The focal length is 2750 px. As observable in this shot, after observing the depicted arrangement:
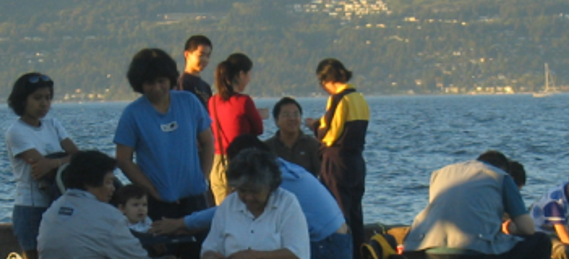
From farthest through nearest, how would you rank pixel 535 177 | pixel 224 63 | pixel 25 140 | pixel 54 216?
pixel 535 177 → pixel 224 63 → pixel 25 140 → pixel 54 216

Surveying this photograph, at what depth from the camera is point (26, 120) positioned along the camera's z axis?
14.7 meters

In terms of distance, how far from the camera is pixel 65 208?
12255mm

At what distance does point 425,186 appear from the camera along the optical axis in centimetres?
6309

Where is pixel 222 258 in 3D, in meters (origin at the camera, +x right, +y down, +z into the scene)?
(-0.28, 0.58, 12.44)

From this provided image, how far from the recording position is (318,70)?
700 inches

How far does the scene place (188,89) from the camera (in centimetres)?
1768

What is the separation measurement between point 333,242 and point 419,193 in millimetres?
45880

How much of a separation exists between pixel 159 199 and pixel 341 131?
323cm

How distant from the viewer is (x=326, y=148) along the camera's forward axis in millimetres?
17952

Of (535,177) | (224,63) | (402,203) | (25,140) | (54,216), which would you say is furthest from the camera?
(535,177)

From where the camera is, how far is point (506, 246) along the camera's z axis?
50.2 ft

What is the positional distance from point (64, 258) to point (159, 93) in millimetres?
2618

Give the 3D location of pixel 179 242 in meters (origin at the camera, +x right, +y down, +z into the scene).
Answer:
(-0.57, 0.61, 14.82)

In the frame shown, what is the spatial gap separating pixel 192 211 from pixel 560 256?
264 cm

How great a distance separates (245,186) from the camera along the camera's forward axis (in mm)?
12405

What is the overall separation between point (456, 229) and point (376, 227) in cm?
671

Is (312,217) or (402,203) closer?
(312,217)

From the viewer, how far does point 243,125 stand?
17.1 m

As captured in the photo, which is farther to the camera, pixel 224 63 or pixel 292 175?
pixel 224 63

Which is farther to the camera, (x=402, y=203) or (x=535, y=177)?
(x=535, y=177)

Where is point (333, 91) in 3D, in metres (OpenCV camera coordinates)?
(0.32, -0.25, 18.18)

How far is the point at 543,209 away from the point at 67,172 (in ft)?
18.6
